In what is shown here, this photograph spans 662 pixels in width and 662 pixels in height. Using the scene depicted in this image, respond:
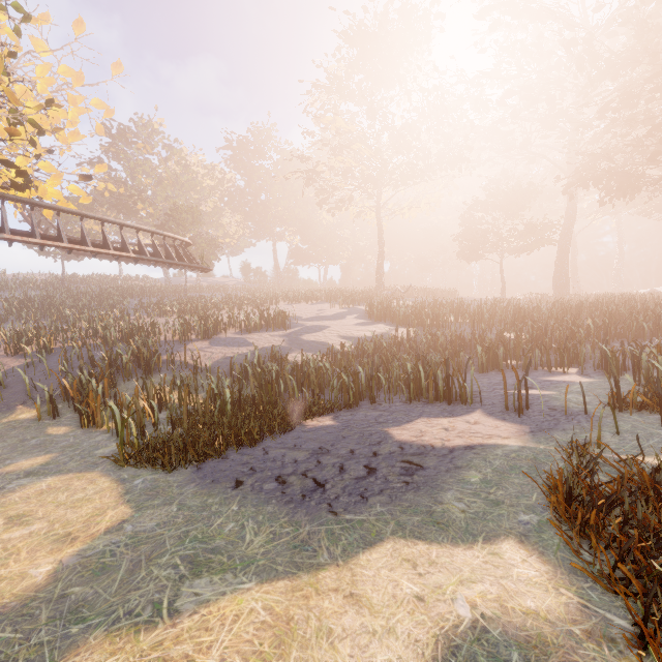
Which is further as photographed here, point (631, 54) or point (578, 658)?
point (631, 54)

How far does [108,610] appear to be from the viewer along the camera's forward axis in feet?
9.23

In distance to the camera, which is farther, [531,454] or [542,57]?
[542,57]

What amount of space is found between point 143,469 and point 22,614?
10.2ft

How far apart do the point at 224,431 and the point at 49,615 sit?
12.5ft

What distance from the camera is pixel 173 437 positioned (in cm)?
699

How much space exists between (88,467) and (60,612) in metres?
4.00

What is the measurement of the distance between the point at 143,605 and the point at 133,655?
48 cm

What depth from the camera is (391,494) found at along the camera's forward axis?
4324 mm

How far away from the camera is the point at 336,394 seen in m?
9.02

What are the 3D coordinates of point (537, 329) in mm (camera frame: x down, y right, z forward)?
(-77, 10267, 16469)

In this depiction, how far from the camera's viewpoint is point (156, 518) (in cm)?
420

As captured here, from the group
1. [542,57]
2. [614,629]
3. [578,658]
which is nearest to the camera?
[578,658]

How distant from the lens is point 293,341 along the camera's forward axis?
57.3ft

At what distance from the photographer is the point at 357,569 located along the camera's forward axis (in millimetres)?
3082

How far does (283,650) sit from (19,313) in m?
34.7

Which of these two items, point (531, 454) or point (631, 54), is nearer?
point (531, 454)

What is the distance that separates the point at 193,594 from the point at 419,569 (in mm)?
2028

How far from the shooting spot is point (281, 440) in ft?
22.4

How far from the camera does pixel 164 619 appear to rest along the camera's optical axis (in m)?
2.69

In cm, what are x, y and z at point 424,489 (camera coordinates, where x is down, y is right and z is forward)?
(211, 124, 439)

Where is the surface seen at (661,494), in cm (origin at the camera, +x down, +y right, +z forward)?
(178, 358, 359)

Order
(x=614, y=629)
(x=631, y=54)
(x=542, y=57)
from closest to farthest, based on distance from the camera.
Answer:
(x=614, y=629), (x=631, y=54), (x=542, y=57)
